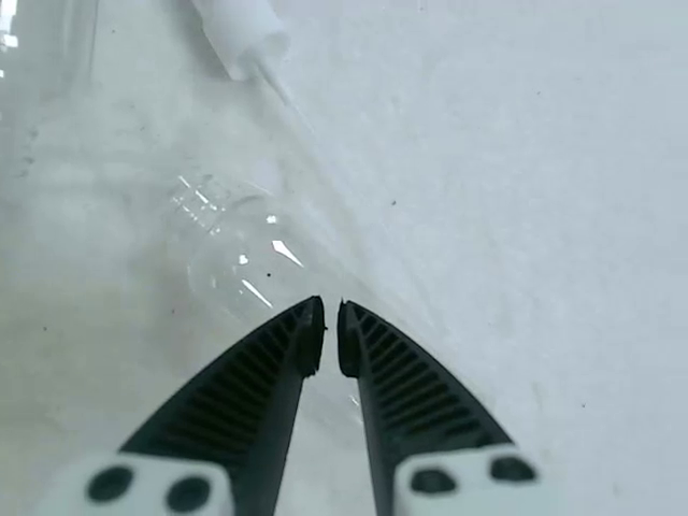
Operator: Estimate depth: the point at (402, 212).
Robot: 18.6 centimetres
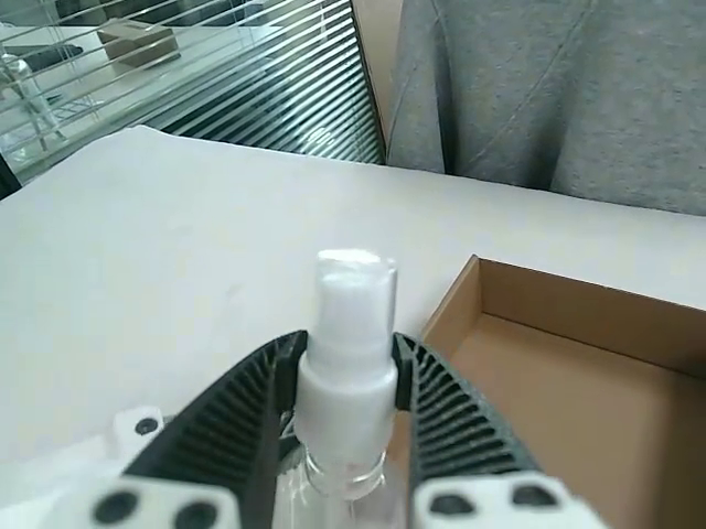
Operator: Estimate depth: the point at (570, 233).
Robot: 39.2 centimetres
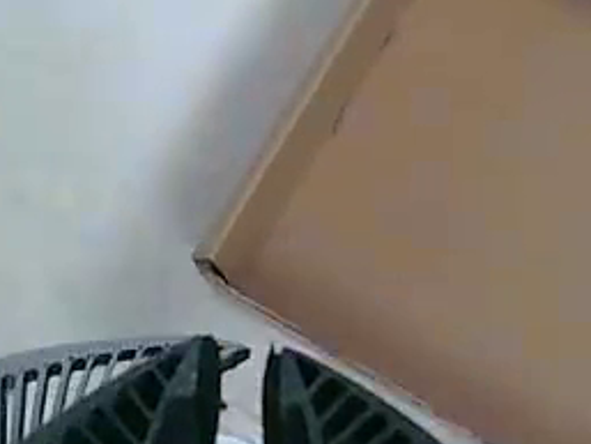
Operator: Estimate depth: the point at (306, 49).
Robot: 30.5 centimetres
